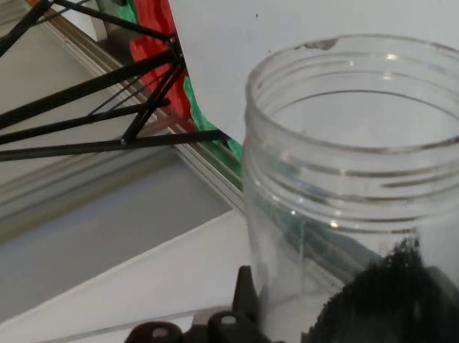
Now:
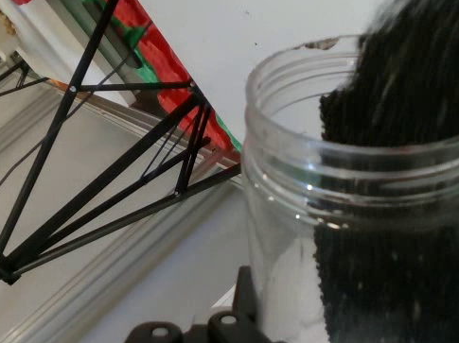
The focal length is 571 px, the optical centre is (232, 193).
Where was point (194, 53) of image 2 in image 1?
[189, 6]
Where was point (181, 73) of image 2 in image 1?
[164, 24]
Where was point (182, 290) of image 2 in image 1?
[95, 238]
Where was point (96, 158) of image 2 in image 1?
[44, 82]
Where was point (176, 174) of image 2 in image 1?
[126, 123]
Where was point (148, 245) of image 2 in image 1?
[74, 184]
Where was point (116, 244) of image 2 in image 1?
[42, 172]
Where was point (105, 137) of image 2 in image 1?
[60, 65]
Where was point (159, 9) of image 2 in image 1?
out of view
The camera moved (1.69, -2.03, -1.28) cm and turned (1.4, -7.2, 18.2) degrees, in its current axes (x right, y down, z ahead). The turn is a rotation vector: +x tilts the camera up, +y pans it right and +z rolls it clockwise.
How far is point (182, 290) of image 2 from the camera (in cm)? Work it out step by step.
Same point in image 1: (95, 238)
Lens distortion: small
Corrected for the turn = (95, 238) rotated by (-1.4, 7.2, -18.2) degrees = (190, 280)
Disparity in y = 280 − 290 = -10 px
Pixels from centre = 280 − 193 = 87 px
Depth = (focal length × move down − pixels from centre × move ahead) ÷ disparity = (571 × (-2.03) − 87 × (-1.28)) ÷ (-10) = (-1159.13 − (-111.36)) ÷ (-10) = -1047.77 ÷ (-10) = 104.8 cm
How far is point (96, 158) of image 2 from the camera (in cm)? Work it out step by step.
Same point in image 1: (44, 82)
Lens distortion: small
Corrected for the turn = (44, 82) rotated by (-1.4, 7.2, -18.2) degrees = (98, 151)
Disparity in y = 151 − 158 = -7 px, too small to triangulate
Depth ≈ 189.2 cm
